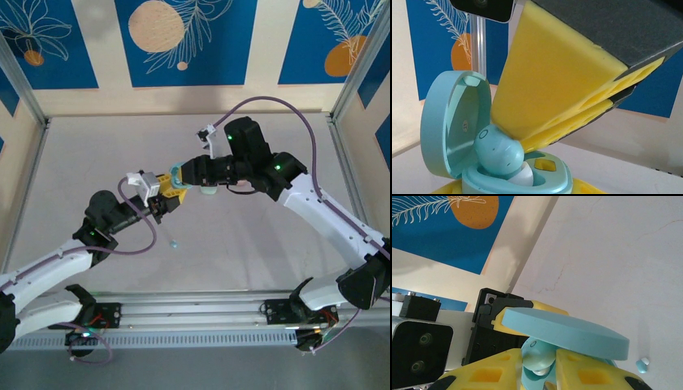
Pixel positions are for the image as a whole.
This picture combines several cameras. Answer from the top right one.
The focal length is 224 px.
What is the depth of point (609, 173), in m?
0.575
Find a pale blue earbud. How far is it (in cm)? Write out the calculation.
Location: (498, 154)
Endpoints: (476, 138), (519, 168)
Size in pixels = √((519 − 476)² + (168 − 138)²) = 52 px
Physical size ≈ 1.7 cm
Distance = focal length × physical size ÷ size in pixels = 224 × 1.7 ÷ 52 = 7.3 cm
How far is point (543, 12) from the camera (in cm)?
6.2
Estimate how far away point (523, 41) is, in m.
0.063
